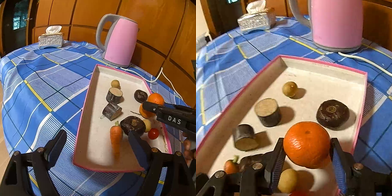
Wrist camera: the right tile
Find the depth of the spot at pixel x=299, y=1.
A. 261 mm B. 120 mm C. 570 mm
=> C. 570 mm
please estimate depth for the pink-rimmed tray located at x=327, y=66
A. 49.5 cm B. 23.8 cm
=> B. 23.8 cm
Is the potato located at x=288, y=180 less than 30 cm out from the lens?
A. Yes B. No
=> A. Yes
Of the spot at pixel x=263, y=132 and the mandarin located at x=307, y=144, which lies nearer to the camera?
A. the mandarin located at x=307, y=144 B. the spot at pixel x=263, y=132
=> A. the mandarin located at x=307, y=144
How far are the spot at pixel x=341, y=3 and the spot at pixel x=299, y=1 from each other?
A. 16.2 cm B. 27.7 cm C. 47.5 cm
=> C. 47.5 cm
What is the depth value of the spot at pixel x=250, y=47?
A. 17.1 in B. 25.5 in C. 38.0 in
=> A. 17.1 in
